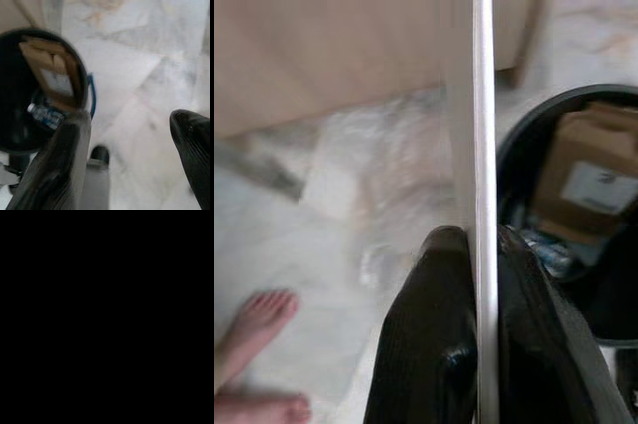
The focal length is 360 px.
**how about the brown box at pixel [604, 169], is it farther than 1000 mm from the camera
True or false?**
False.

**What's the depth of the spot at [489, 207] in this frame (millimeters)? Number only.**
65

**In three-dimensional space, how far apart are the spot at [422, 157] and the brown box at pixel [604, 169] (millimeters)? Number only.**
324

